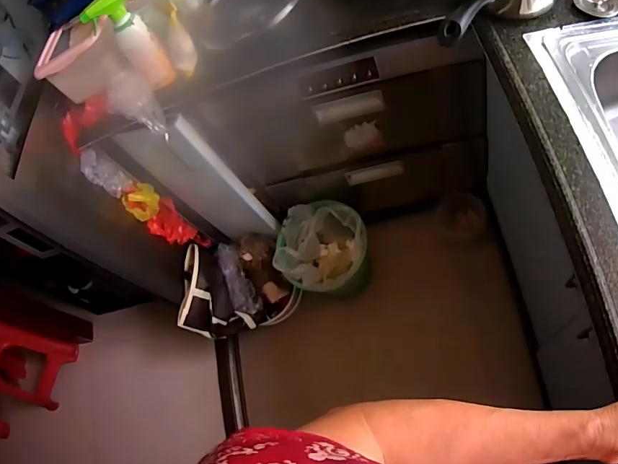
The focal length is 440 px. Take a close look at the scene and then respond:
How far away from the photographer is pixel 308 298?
1.364m

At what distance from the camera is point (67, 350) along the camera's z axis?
164.4cm

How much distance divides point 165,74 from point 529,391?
1200mm

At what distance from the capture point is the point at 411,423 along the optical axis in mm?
300

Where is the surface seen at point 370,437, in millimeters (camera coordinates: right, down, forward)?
(39, 151, 300)

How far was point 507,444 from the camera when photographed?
0.272 m

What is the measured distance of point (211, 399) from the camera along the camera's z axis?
139.4cm

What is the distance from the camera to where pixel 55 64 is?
72.6 cm

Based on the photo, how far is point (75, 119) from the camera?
87.5 cm

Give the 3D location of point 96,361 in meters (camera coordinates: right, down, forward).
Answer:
(-0.896, 0.520, 1.615)

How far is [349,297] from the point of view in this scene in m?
1.331

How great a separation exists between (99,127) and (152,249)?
419 millimetres

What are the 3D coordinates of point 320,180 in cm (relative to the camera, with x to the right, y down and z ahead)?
(3.2, -14.1, 121.9)

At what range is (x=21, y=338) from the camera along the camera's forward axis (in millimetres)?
1718
